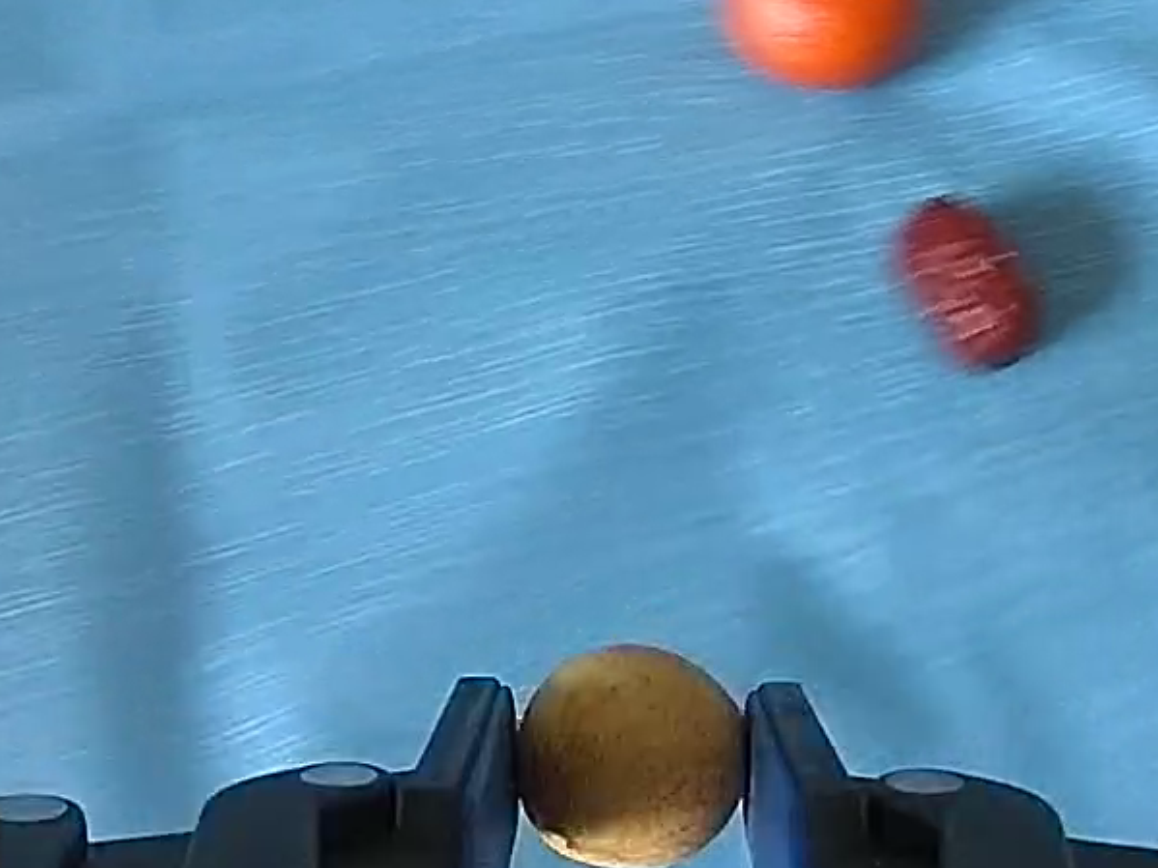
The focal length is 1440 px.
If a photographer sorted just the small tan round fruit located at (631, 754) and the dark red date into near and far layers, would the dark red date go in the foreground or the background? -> the background
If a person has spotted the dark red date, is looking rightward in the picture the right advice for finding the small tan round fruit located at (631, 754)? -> no
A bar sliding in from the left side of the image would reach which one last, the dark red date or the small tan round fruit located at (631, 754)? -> the dark red date
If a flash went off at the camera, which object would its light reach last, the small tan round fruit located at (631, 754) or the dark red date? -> the dark red date
